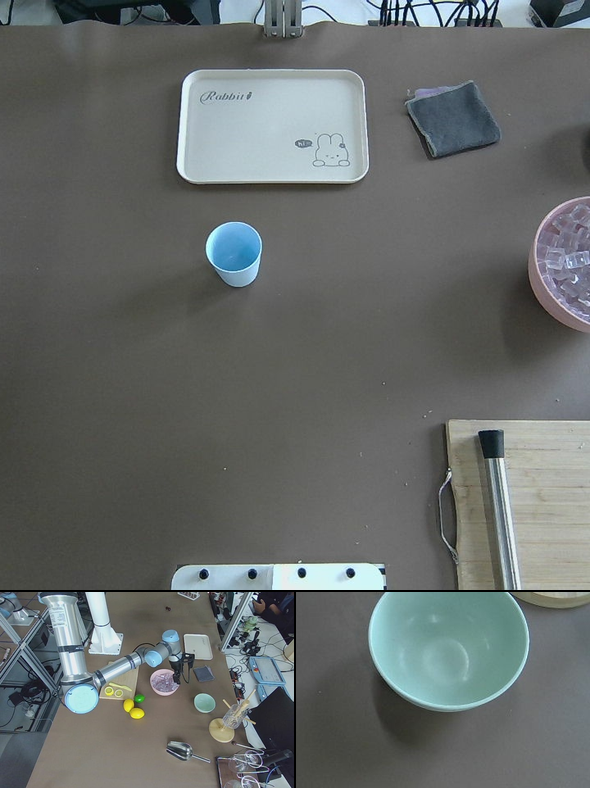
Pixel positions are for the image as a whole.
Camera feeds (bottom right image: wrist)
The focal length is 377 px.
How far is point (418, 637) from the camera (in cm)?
36.1
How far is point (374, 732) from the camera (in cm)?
34.7
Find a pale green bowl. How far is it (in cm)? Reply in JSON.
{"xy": [448, 637], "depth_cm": 36.3}
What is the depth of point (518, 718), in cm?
35.1
